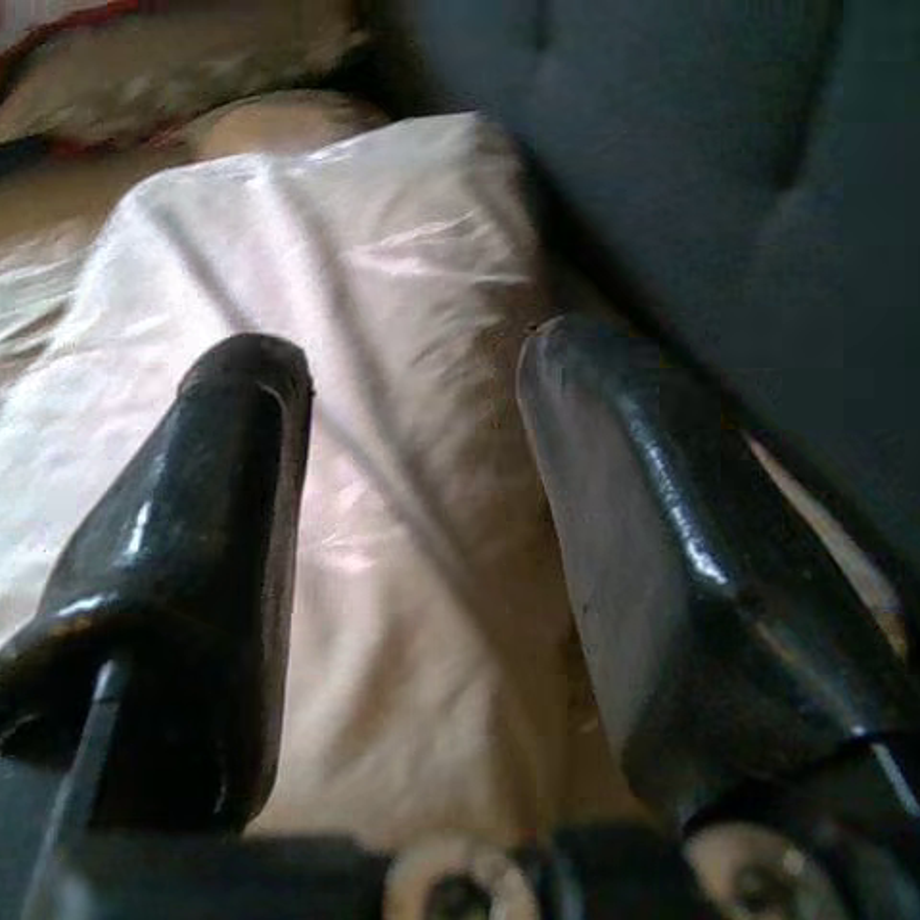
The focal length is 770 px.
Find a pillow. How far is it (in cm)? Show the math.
Pixel: (296, 119)
Edge pixels: (183, 137), (378, 110)
Size in pixels = √((378 - 183)² + (137 - 110)²) = 197 px
True size ≈ 22.7 cm
Distance = focal length × true size / size in pixels = 770 × 22.7 / 197 = 88.7 cm
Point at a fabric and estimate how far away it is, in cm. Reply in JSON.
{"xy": [382, 250], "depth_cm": 50.6}
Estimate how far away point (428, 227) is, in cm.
51.3
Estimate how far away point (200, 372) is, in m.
0.079
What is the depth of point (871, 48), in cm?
32.4
